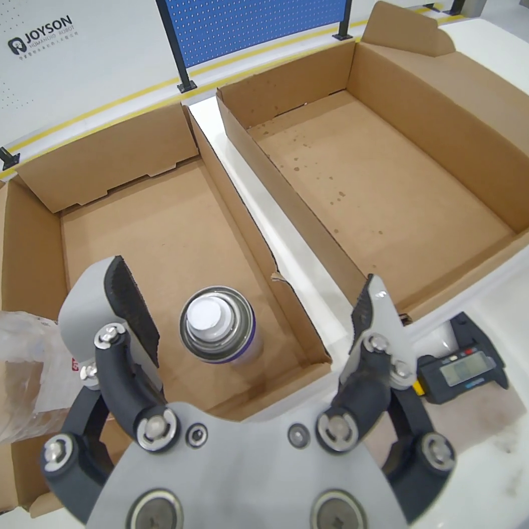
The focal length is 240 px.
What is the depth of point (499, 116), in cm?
23.7
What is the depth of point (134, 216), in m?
0.29
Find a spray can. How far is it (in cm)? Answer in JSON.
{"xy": [217, 325], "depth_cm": 11.5}
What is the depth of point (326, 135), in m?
0.32
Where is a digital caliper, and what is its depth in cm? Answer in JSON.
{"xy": [458, 370], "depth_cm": 18.0}
